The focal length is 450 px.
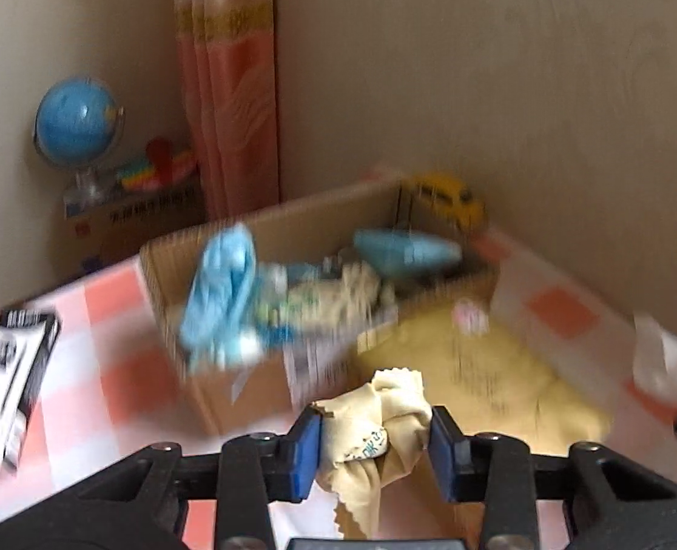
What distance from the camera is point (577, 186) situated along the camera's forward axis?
1.223ft

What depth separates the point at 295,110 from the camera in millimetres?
806

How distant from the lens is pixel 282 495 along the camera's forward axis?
0.320 feet

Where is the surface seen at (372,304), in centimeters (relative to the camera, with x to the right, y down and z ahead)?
(2.5, 2.2, 33.6)

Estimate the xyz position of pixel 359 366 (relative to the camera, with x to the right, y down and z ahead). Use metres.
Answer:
(0.012, 0.051, 0.251)

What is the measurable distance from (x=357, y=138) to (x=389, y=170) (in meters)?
0.105

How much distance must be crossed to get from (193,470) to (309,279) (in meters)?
0.266

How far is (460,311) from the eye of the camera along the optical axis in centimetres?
27.5

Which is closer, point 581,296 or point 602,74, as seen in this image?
point 602,74

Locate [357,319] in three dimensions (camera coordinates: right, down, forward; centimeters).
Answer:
(1.3, 3.1, 31.6)

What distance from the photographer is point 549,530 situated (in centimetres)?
21.2

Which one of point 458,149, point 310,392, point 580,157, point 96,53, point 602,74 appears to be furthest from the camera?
point 96,53

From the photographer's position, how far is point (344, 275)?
0.354 meters

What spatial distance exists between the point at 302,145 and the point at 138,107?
1.803 ft

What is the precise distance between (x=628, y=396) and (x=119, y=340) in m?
0.408

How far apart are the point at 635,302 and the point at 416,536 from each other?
0.955 feet

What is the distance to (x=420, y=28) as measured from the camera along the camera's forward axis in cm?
47.4

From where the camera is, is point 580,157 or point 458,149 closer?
point 580,157

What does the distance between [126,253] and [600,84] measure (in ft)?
3.237

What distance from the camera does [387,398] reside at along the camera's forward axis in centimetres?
13.4

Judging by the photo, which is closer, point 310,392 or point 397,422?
point 397,422

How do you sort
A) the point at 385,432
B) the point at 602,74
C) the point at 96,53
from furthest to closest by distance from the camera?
the point at 96,53, the point at 602,74, the point at 385,432

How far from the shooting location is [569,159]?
0.372 meters
